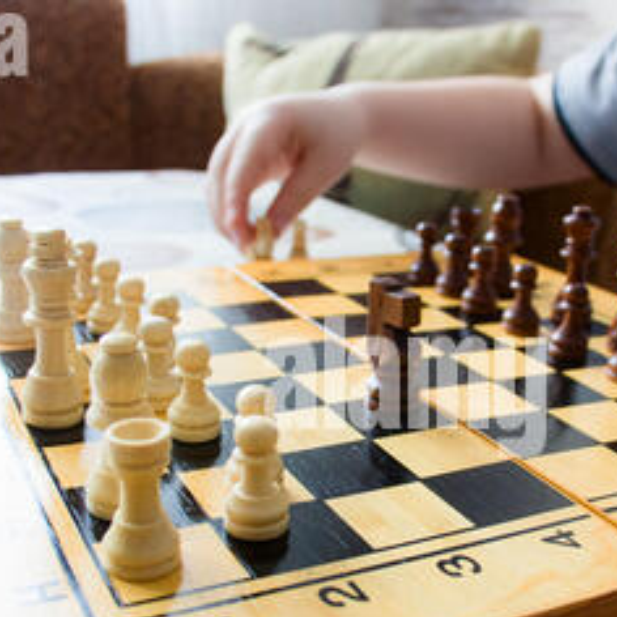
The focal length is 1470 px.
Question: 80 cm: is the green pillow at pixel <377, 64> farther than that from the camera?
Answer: Yes.

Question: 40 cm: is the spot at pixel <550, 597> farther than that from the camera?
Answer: Yes.

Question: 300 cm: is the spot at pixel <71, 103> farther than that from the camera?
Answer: No.

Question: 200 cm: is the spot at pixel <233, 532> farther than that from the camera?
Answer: No.

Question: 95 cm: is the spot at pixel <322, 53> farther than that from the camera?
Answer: Yes.

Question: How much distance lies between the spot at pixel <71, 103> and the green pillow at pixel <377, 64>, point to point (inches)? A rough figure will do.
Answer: 18 in.

